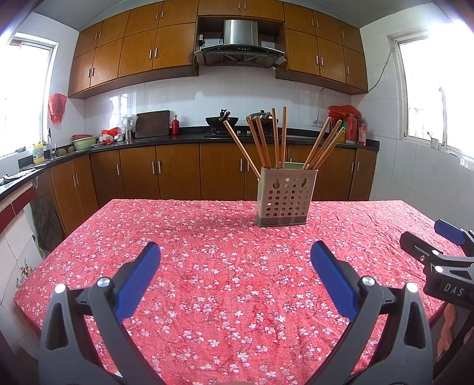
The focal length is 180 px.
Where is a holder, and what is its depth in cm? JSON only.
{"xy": [285, 190], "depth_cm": 39.1}
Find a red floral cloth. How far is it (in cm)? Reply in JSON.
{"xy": [236, 302], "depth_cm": 22.0}
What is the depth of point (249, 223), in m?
0.436
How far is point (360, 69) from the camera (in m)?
1.396
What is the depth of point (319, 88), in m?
1.805
